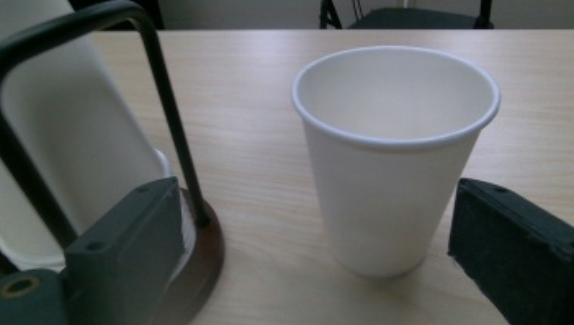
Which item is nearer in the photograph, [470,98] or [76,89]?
[76,89]

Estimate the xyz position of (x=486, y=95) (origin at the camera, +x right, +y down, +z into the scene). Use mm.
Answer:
(76, -25, 136)

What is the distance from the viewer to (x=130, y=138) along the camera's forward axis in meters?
0.136

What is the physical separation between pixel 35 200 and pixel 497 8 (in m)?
1.607

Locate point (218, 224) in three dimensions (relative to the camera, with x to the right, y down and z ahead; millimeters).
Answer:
(-39, 35, 200)

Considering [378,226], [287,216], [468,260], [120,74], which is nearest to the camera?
[468,260]

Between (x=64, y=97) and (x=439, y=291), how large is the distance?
171 millimetres

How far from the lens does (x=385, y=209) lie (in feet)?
0.449

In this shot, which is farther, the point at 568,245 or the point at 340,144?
the point at 340,144

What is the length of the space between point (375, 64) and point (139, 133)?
111mm

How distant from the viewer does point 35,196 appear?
10.4 cm

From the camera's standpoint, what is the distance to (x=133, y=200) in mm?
83

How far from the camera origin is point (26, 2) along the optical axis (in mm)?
102

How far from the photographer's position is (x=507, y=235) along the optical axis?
7.4 cm

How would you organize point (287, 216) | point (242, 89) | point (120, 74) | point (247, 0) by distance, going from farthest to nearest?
point (247, 0) → point (120, 74) → point (242, 89) → point (287, 216)

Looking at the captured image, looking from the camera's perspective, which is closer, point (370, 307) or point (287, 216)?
point (370, 307)

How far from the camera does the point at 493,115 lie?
119 millimetres

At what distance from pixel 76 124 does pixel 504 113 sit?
28.6 centimetres

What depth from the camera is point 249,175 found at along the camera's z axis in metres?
0.246

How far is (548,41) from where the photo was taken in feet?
1.198

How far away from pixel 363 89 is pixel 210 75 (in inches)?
9.66

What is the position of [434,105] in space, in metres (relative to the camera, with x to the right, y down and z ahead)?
(0.069, -0.027, 0.167)

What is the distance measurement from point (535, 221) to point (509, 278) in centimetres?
1.4
